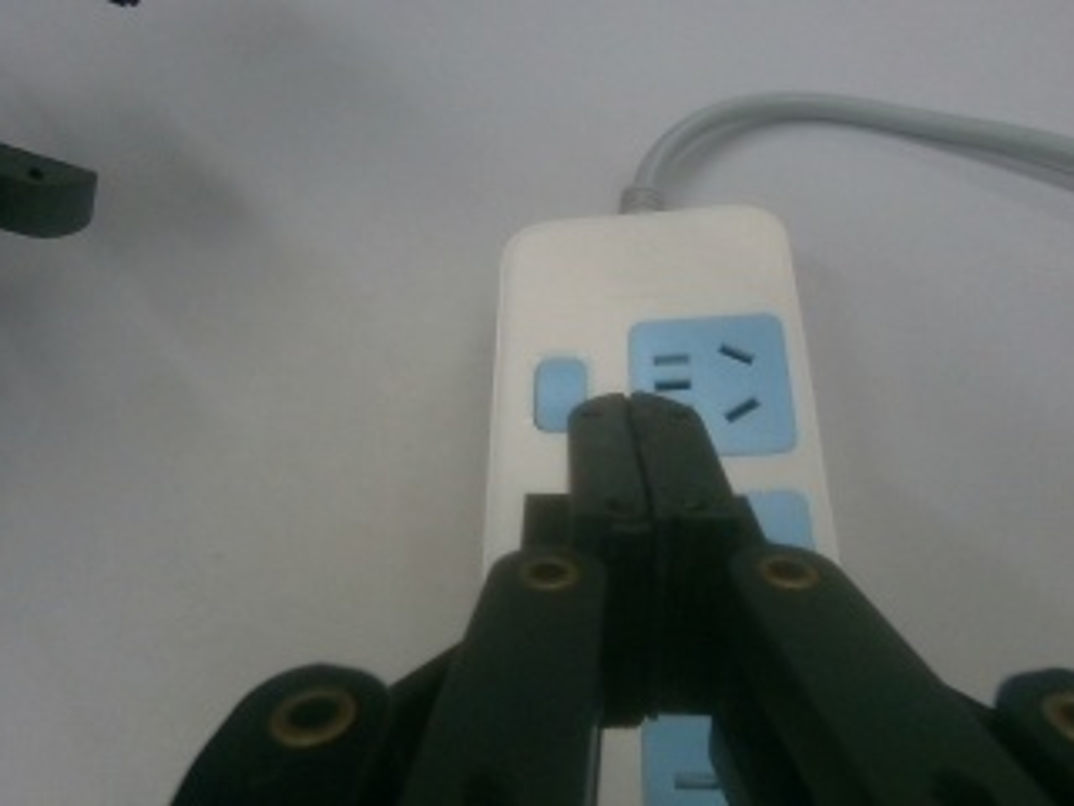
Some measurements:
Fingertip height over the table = 6.8 cm
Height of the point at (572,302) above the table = 2.9 cm
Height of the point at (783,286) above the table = 2.9 cm
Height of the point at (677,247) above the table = 2.9 cm
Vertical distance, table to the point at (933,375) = 0.0 cm
